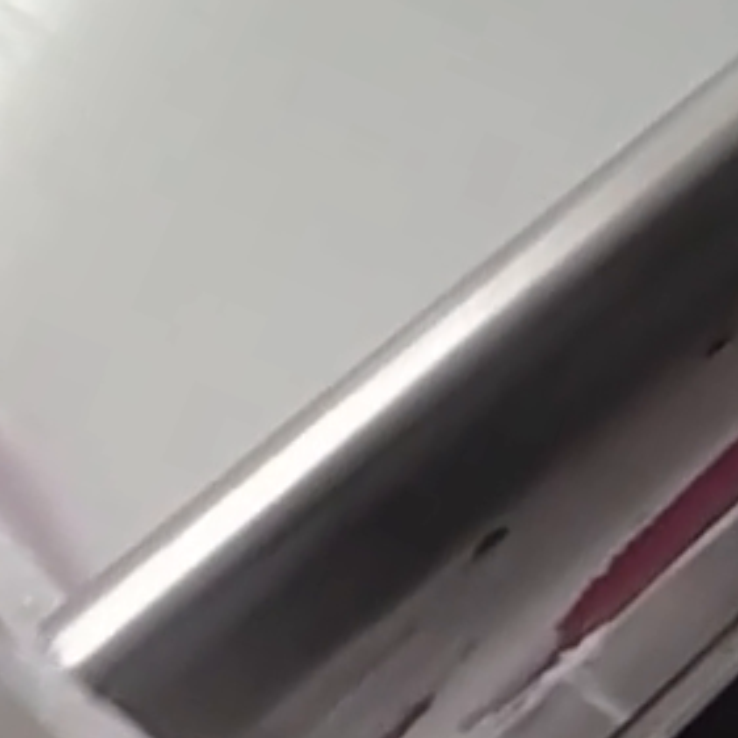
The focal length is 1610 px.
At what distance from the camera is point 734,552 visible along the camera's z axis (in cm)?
52.2

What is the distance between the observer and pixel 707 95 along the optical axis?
445 millimetres

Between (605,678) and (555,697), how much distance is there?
1.7 centimetres

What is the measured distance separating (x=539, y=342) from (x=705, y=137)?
75 millimetres

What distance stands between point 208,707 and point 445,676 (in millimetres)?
109

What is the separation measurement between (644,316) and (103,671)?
0.590 feet

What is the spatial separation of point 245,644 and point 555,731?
0.382 ft

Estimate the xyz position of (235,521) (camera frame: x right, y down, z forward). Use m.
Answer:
(-0.033, 0.038, 0.418)

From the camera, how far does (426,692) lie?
52.7 centimetres

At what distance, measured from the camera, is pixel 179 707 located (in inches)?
17.33

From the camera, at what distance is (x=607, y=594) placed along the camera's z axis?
0.526 m

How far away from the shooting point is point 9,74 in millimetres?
564

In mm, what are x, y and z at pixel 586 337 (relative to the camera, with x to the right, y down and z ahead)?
(61, -9, 452)

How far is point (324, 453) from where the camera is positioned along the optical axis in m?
0.424

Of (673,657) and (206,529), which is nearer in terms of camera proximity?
(206,529)

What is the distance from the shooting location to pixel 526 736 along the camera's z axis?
508mm

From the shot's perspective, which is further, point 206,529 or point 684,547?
point 684,547

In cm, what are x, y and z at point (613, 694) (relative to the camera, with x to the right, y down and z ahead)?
(7.7, 10.2, 51.0)

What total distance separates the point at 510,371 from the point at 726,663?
0.462 feet

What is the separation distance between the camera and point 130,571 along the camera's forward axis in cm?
41.1
